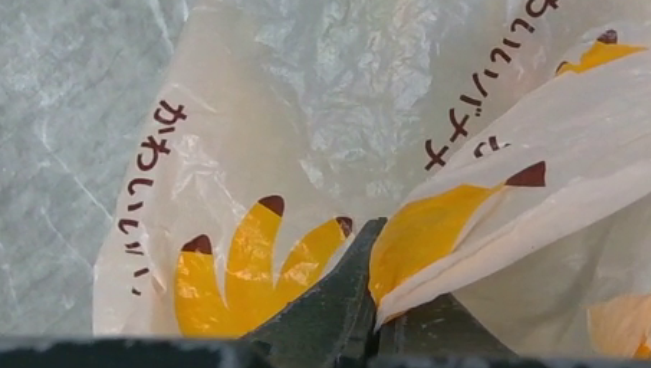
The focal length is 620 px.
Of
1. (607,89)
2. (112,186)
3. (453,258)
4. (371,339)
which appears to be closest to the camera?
(371,339)

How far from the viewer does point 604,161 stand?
4.65 inches

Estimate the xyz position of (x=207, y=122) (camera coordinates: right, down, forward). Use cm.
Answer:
(-3.6, -1.9, 20.0)

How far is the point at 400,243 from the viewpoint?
114 millimetres

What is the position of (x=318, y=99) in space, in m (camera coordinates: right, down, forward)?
(-0.002, -0.026, 0.197)

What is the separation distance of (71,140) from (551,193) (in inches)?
10.10

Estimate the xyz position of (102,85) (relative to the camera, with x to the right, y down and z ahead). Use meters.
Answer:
(-0.104, -0.047, 0.310)

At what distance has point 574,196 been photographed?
0.114 metres

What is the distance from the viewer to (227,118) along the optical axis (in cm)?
20.0

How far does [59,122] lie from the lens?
31.2cm

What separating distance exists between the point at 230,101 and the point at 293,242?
0.049 m

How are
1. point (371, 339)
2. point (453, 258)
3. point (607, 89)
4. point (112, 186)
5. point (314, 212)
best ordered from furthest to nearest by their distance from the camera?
1. point (112, 186)
2. point (314, 212)
3. point (607, 89)
4. point (453, 258)
5. point (371, 339)

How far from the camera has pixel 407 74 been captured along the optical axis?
19.1 centimetres

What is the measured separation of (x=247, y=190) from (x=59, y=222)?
0.508 feet

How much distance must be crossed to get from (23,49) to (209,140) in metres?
0.161

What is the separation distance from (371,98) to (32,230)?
0.199 meters

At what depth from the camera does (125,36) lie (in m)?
0.308

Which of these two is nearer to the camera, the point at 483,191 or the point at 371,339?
the point at 371,339

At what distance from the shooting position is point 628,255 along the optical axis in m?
0.204

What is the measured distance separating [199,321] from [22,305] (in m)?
0.163

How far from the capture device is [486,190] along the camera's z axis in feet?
0.383

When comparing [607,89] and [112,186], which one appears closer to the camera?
[607,89]

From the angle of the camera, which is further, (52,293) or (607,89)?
(52,293)
